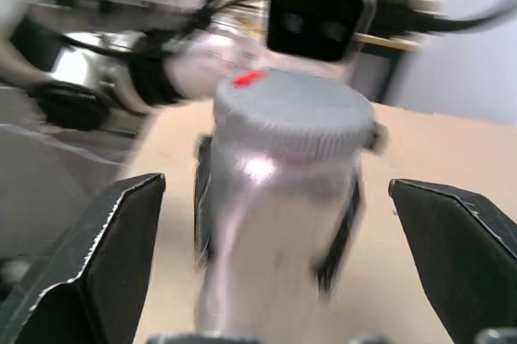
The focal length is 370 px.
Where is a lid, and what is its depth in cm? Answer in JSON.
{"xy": [272, 128], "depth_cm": 8.7}
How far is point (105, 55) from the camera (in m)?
0.28
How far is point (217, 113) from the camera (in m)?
0.10
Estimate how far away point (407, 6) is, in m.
0.14
